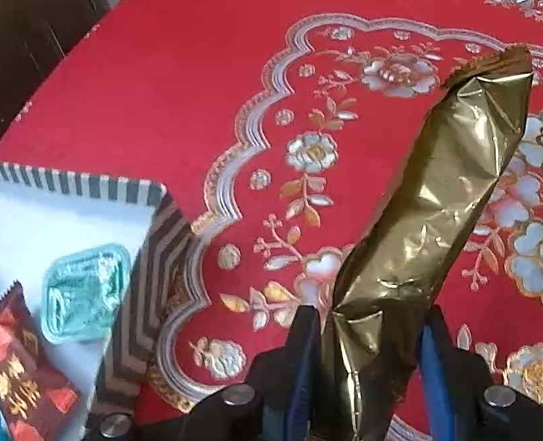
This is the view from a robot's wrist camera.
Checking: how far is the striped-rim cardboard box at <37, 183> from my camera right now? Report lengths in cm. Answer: Roughly 20.8 centimeters
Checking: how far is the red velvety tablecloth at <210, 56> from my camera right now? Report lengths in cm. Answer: Roughly 28.0 centimeters
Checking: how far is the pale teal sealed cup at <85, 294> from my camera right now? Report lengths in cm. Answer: Roughly 17.5 centimeters
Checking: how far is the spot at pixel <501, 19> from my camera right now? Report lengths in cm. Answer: Roughly 26.1 centimeters
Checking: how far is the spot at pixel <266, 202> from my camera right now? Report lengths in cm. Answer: Roughly 20.5 centimeters
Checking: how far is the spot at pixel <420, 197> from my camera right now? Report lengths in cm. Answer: Roughly 10.4 centimeters
